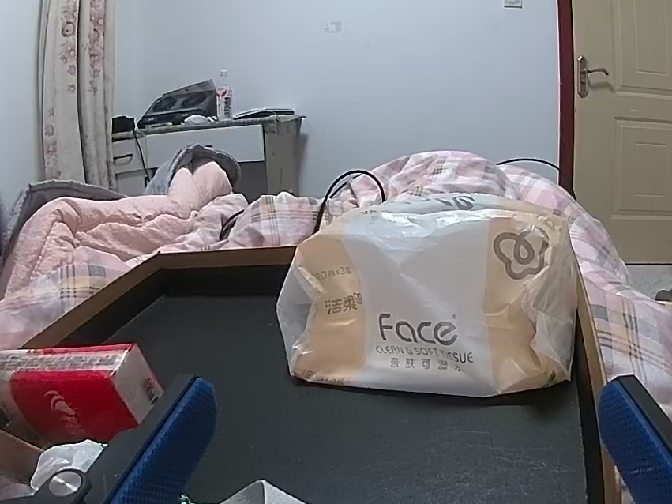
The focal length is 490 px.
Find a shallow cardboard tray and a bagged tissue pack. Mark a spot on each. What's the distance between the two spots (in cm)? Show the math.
Shallow cardboard tray: at (500, 490), depth: about 15.6 cm
Bagged tissue pack: at (443, 294), depth: about 21.1 cm
Difference across the image: about 6.8 cm
Depth difference = 21.1 - 15.6 = 5.5 cm
Straight-line distance = sqrt(difference across the image^2 + depth difference^2) = sqrt(6.8^2 + 5.5^2) = 8.7 cm
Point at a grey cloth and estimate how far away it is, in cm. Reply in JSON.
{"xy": [189, 159], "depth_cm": 87.2}
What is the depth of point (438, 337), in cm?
21.0
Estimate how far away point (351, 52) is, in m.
2.142
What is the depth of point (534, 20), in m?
2.022
